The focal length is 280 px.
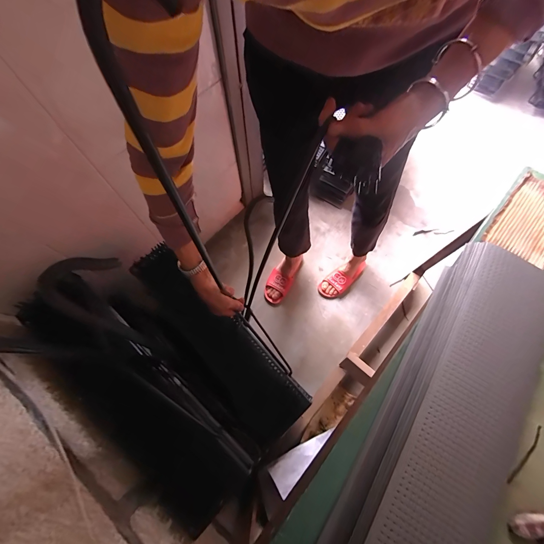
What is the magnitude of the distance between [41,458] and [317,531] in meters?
0.427

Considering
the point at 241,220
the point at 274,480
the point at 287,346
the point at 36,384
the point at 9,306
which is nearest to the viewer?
the point at 36,384

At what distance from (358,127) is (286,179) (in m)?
0.416

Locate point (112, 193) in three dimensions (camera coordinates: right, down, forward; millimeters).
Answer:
(-404, -199, 699)

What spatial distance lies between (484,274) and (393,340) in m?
0.632

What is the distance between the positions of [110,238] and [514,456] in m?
0.943

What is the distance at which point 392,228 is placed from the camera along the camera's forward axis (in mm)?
1241

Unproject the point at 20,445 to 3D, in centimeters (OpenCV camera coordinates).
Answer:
(-37.6, 26.0, 41.2)

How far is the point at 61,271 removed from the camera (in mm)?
682

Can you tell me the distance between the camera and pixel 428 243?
4.165ft

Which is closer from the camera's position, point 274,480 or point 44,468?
point 44,468

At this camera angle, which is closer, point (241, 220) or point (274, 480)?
point (274, 480)

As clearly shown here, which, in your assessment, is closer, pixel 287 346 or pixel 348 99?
pixel 348 99

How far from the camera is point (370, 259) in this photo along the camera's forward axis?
47.35 inches

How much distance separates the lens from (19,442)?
41.4 cm

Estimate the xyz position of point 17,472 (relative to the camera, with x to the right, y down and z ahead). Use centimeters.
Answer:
(-34.3, 27.1, 37.1)

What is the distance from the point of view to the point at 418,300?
1.109 meters

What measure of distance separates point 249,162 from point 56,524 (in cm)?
103.7

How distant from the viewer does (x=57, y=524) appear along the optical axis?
1.158 feet

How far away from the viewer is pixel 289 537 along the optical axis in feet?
1.314

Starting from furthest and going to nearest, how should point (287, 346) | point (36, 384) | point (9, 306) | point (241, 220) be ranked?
point (241, 220) > point (287, 346) > point (9, 306) > point (36, 384)

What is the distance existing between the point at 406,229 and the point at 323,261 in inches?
16.32

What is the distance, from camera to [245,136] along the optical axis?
93.2cm
